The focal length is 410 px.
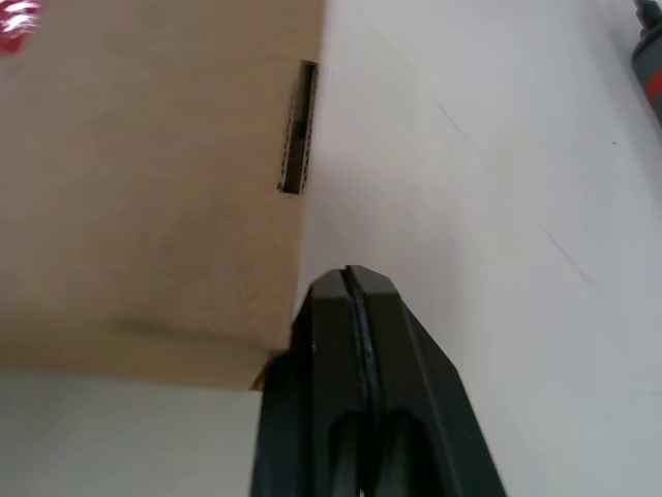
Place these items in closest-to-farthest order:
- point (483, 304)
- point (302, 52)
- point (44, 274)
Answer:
1. point (44, 274)
2. point (302, 52)
3. point (483, 304)

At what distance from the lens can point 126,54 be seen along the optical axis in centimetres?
7.8

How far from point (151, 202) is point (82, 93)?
1.05 inches

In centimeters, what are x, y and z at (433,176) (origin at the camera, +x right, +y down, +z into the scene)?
(4.4, -2.9, 16.6)

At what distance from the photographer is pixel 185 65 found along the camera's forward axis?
7.8 cm

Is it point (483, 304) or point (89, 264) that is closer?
point (89, 264)

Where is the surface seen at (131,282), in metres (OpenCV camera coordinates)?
(-0.029, 0.005, 0.060)

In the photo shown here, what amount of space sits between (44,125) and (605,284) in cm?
18.7

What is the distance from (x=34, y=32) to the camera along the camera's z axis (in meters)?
0.078

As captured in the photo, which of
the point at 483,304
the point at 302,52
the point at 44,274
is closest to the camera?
the point at 44,274

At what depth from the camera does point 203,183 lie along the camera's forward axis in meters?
0.067

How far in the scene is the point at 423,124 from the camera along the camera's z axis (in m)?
0.178

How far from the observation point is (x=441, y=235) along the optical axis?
0.153 metres

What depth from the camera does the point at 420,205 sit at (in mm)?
157

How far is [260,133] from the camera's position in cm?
7.3

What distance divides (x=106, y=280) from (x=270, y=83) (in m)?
0.046

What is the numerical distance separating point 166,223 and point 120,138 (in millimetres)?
19

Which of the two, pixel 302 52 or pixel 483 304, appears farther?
pixel 483 304

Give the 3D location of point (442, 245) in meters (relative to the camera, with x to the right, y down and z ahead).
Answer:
(0.043, -0.001, 0.151)

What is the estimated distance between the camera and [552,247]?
163mm
